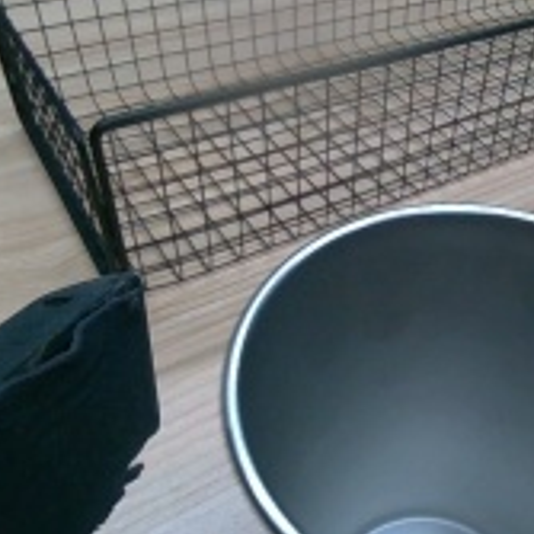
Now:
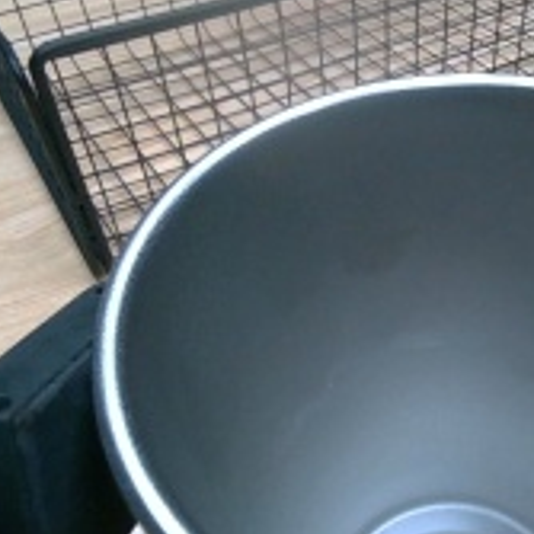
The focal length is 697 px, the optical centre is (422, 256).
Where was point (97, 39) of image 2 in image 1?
[146, 116]
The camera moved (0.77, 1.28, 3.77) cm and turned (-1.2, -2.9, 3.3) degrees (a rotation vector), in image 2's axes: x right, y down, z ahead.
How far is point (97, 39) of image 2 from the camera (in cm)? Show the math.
Match in image 1: (146, 116)
Lens distortion: small
With the camera's turn undone = (146, 116) rotated by (1.2, 2.9, -3.3) degrees = (177, 118)
Parallax in x = 177 - 97 = 80 px
Pixels from centre = 177 - 422 = -245 px
Depth = (focal length · move right - pixels from centre · move ahead) / parallax = (697 · 0.77 - (-245) · 3.77) / 80 = (536.69 - (-923.65)) / 80 = 1460.34 / 80 = 18.3 cm
